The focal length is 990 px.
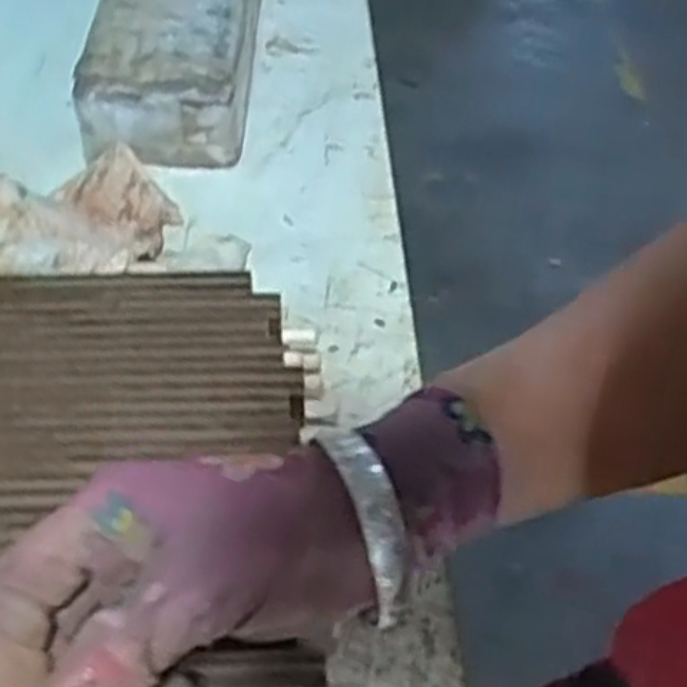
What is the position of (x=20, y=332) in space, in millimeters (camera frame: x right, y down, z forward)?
(-157, -6, 471)

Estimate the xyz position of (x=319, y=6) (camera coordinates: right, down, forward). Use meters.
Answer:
(-0.021, -0.276, 0.796)

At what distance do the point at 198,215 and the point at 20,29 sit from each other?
311 millimetres

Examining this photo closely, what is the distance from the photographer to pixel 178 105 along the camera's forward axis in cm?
60.4

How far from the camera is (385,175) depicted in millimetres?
648

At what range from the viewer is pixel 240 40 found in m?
0.671

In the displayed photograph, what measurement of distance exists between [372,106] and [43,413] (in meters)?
0.361

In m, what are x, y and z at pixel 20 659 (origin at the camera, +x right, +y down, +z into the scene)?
(-0.089, 0.087, 0.270)

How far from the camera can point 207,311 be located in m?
0.477

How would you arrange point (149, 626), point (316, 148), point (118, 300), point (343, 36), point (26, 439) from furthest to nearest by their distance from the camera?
point (343, 36), point (316, 148), point (118, 300), point (26, 439), point (149, 626)

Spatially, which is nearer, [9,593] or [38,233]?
[9,593]

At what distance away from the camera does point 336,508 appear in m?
0.288

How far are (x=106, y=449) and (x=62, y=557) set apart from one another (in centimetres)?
15.2

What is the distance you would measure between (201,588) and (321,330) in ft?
0.986

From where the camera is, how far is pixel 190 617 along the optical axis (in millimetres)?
265

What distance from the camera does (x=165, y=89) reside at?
599 mm

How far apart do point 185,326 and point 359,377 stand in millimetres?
111

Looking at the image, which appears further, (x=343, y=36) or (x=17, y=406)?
(x=343, y=36)

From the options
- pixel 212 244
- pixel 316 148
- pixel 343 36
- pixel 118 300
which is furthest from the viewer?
pixel 343 36

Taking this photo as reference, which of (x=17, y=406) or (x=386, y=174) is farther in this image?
(x=386, y=174)

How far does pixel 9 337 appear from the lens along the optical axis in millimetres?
469

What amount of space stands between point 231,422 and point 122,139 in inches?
10.53

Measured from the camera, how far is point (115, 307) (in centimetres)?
47.9
